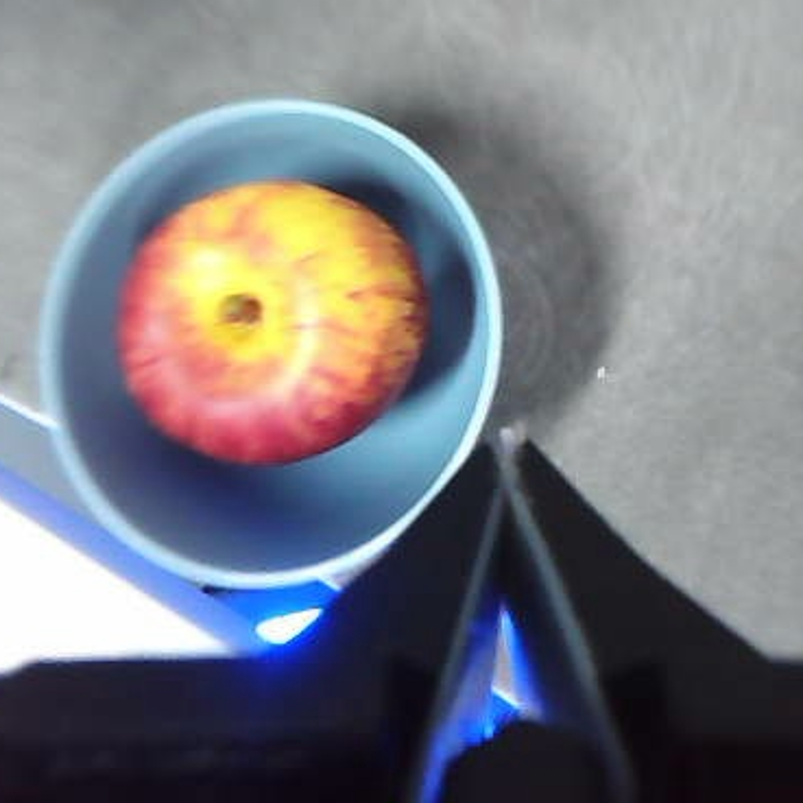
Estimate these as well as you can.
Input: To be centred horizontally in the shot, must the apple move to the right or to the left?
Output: Right.
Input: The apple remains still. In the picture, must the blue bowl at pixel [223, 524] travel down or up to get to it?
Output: Up.
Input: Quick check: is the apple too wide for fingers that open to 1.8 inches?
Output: Yes.
